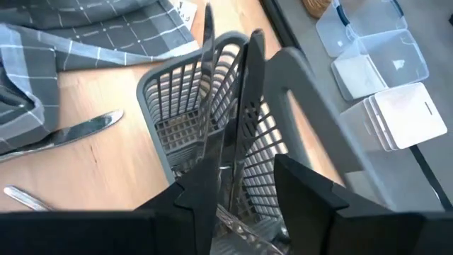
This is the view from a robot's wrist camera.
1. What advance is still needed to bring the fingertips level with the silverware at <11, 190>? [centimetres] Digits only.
11.1
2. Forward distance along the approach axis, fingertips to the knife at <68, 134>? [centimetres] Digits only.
15.7
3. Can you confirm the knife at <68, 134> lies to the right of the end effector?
Nope.
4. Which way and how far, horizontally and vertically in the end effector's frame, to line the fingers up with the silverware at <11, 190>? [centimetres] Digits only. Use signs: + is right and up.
(-24.3, -9.7)
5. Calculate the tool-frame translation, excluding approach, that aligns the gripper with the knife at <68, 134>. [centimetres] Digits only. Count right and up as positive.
(-20.0, -5.1)
